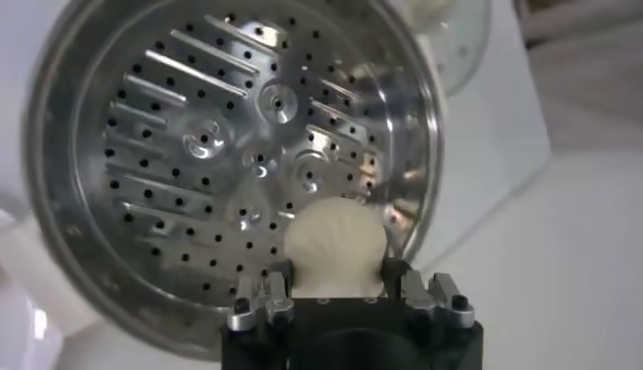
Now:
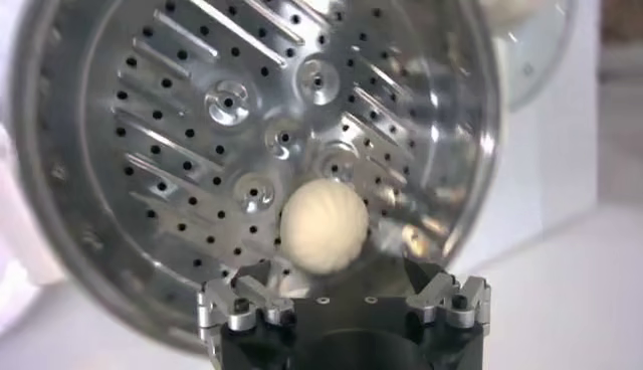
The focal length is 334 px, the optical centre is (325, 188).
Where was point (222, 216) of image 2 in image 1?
[219, 239]
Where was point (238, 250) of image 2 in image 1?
[240, 267]
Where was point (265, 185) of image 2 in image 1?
[252, 203]
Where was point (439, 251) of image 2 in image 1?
[415, 226]
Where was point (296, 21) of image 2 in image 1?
[249, 56]
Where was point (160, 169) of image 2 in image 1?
[155, 210]
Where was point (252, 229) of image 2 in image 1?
[249, 245]
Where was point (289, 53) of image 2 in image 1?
[248, 85]
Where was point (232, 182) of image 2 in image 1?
[222, 207]
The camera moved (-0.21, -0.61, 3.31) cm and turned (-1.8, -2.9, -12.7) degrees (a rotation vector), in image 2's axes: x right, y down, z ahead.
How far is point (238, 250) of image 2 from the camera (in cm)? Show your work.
In image 1: (240, 267)
Lens distortion: small
With the camera's turn undone = (240, 267) rotated by (1.8, 2.9, 12.7) degrees = (244, 237)
Disparity in y = 237 - 250 = -13 px
Pixels from centre = 237 - 188 = 49 px
Depth = (focal length * move down - pixels from centre * move ahead) / disparity = (334 * (-0.61) - 49 * 3.31) / (-13) = (-203.74 - 162.19) / (-13) = -365.93 / (-13) = 28.1 cm
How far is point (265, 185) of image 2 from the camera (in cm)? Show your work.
In image 1: (252, 203)
Lens distortion: small
With the camera's turn undone = (252, 203) rotated by (1.8, 2.9, 12.7) degrees = (269, 178)
Disparity in y = 178 - 185 = -7 px, too small to triangulate
Depth by eye ≈ 26.4 cm
